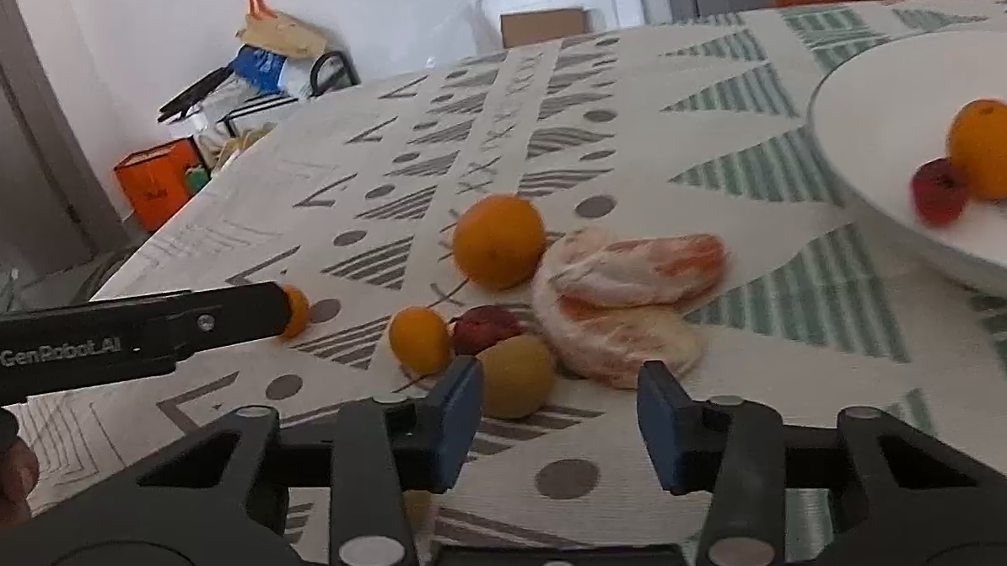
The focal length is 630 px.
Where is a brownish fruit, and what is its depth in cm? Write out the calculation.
Pixel: (487, 325)
Opposite edges: (452, 341), (512, 313)
Size in the image = √((512 − 452)² + (341 − 313)²) = 66 px
Real size ≈ 2.4 cm
Distance from the camera = focal length × real size / size in the image = 630 × 2.4 / 66 = 22.9 cm
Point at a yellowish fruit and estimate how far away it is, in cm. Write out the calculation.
Pixel: (519, 366)
Opposite edges: (513, 337), (522, 417)
Size in the image = √((522 − 513)² + (417 − 337)²) = 81 px
Real size ≈ 2.6 cm
Distance from the camera = focal length × real size / size in the image = 630 × 2.6 / 81 = 20.2 cm
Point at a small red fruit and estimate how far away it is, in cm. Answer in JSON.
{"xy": [941, 191], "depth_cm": 19.9}
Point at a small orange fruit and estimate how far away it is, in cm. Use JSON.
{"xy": [993, 142], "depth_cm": 20.1}
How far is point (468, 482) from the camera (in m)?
0.18
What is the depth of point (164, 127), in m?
2.14
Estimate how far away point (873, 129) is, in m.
0.24
